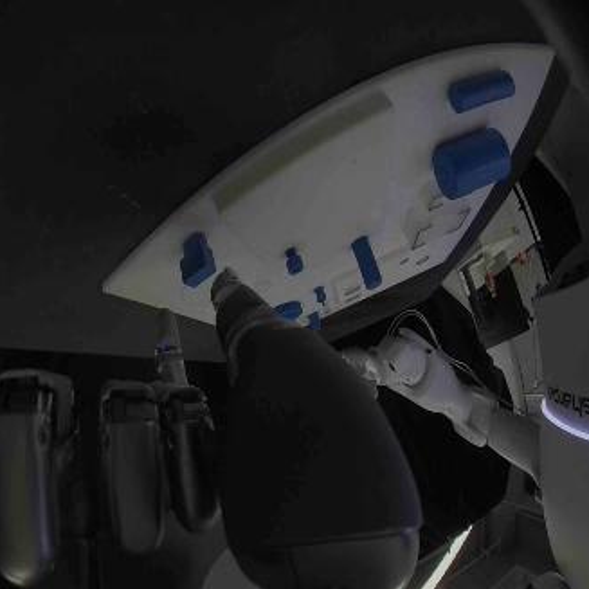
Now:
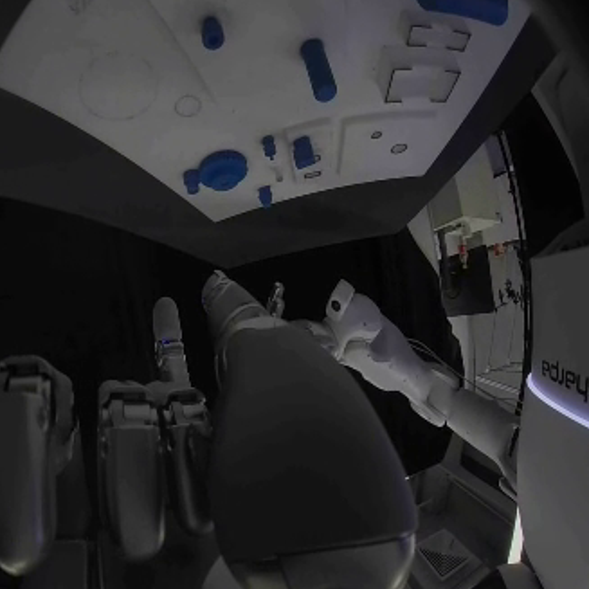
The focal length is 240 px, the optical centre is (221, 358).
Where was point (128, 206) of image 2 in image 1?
[201, 347]
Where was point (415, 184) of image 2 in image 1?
[438, 267]
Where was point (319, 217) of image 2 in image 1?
[358, 314]
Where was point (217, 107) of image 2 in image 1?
[283, 283]
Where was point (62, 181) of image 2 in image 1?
[151, 341]
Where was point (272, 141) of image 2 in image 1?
[323, 289]
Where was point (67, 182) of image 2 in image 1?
[155, 342]
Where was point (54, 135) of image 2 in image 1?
[152, 317]
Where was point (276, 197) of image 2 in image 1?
[323, 315]
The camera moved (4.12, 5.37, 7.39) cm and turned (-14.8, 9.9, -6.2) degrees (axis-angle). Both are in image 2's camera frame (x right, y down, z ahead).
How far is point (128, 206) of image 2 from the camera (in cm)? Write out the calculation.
Same point in image 1: (201, 347)
Lens distortion: too large to triangulate
Depth by eye ~ 31.5 cm
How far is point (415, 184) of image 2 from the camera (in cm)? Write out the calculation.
Same point in image 1: (438, 267)
Lens distortion: too large to triangulate
Depth by eye ~ 30.4 cm
